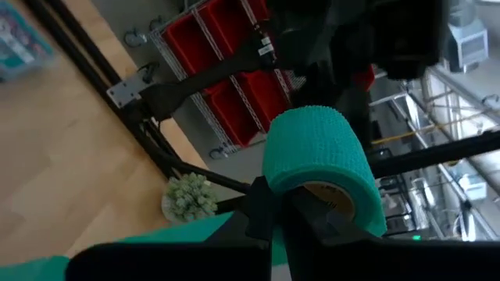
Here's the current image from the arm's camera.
- Find the left/right offset of the cardboard core at <337, 197> relative to the tips of the gripper.
Options: left 22 millimeters | right 22 millimeters
- right 22 millimeters
- Tell me how far into the scene the cardboard core at <337, 197> sits, measured from the camera.
Options: 94 millimeters | 15 millimeters | 27 millimeters | 51 millimeters
- 94 millimeters
